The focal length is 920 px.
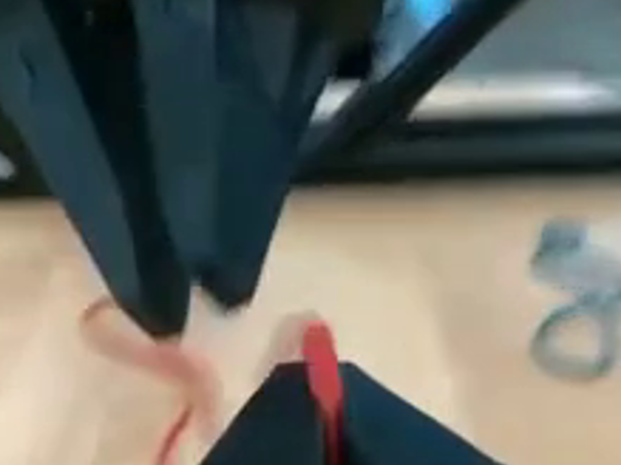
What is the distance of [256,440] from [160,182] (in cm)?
4.6

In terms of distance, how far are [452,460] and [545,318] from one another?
35.4 cm

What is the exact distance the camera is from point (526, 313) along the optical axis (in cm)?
42.6

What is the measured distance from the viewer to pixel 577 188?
21.23 inches

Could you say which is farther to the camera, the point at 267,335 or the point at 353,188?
the point at 353,188

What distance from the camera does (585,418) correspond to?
36.0cm

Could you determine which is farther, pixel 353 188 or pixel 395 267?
pixel 353 188

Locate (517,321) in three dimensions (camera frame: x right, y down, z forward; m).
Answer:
(0.091, 0.040, 0.419)

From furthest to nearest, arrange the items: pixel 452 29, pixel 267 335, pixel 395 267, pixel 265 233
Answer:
pixel 452 29, pixel 395 267, pixel 267 335, pixel 265 233

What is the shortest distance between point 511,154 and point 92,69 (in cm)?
43.7

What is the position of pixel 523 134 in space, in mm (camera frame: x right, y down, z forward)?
(126, -58, 568)

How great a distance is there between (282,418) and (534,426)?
0.938 ft

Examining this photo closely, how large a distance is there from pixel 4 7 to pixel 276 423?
0.287 feet

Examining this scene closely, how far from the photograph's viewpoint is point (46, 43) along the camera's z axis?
5.29 inches

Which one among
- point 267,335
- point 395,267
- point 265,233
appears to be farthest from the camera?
point 395,267

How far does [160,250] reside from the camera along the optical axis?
0.382 ft

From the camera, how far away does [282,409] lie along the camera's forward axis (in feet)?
0.299

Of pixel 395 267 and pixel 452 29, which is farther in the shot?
pixel 452 29

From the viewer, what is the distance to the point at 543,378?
0.382 metres

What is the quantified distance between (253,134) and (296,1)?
3.8cm

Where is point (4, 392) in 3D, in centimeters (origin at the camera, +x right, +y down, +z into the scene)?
(-13.0, 6.8, 37.8)

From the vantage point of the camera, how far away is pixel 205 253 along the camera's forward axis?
111mm

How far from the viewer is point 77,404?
37.0 centimetres
